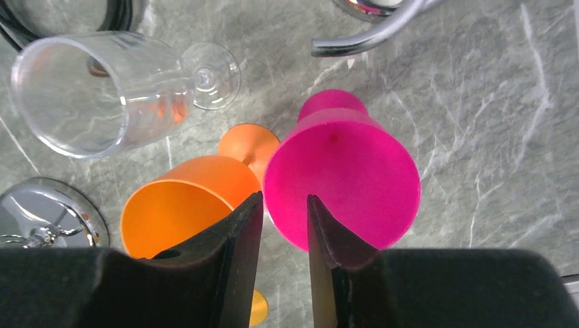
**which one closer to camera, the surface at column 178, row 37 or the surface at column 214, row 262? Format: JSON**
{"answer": "surface at column 214, row 262"}

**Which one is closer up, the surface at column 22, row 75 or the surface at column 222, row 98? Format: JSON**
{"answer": "surface at column 22, row 75"}

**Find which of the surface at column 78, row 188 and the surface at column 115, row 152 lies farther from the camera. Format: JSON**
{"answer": "surface at column 78, row 188"}

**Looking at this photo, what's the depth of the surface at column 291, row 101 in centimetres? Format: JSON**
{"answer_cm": 31.0}

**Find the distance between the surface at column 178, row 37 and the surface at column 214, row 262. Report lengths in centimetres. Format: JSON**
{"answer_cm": 29.4}

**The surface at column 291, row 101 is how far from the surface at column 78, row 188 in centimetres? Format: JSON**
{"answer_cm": 29.4}

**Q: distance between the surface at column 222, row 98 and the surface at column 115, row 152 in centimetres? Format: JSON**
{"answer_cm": 17.3}

